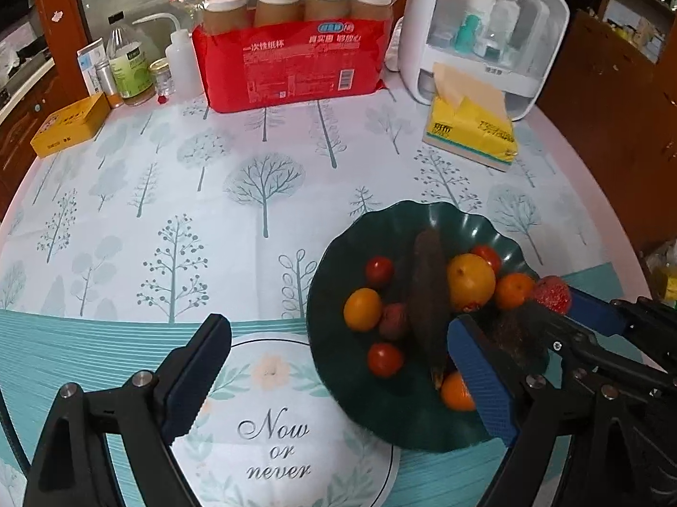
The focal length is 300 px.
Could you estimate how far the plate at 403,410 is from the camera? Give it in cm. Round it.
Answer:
I'd estimate 21 centimetres.
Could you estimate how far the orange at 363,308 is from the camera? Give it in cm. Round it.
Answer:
I'd estimate 23 centimetres.
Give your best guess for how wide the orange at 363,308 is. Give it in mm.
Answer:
Approximately 32 millimetres.
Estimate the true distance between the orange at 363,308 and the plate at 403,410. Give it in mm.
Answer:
roughly 94 millimetres
